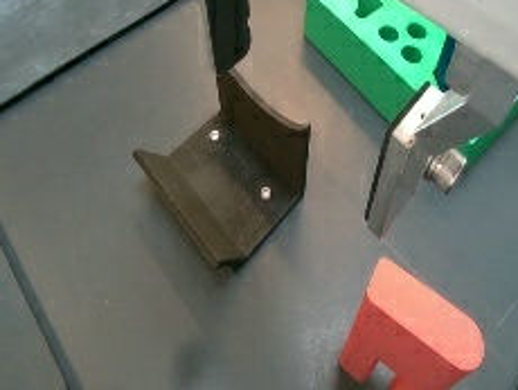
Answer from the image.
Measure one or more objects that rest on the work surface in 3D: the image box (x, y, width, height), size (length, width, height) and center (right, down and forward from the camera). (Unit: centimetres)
black plastic bracket: [133, 72, 178, 194], [11.7, 10.4, 6.1], [-3.5, -2.0, 32.2] cm

